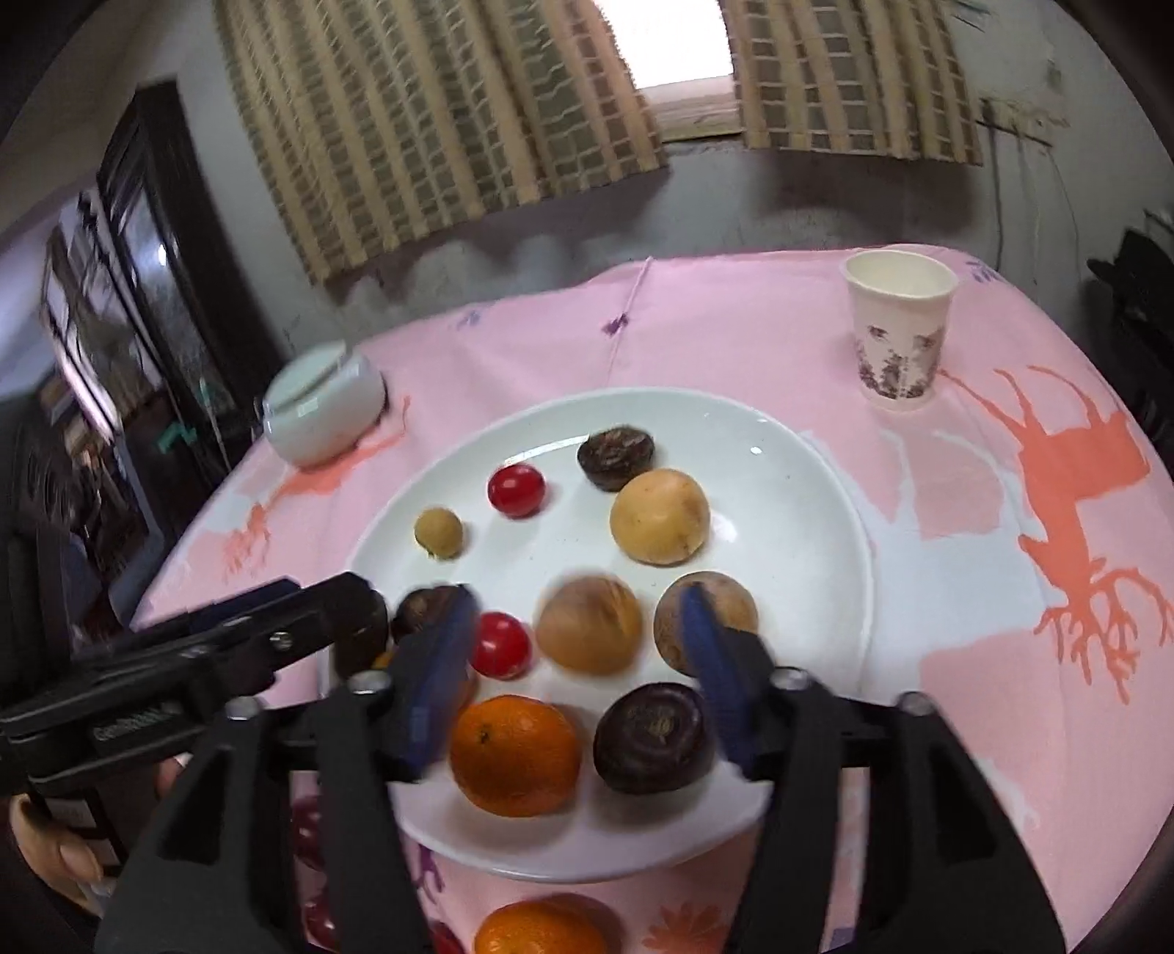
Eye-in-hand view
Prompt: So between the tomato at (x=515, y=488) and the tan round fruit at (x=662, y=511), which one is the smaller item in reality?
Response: tomato

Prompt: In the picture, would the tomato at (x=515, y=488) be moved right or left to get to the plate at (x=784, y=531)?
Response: right

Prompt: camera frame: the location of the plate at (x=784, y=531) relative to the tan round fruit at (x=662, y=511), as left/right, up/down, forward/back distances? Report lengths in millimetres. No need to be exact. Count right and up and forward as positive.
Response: (+58, -10, -2)

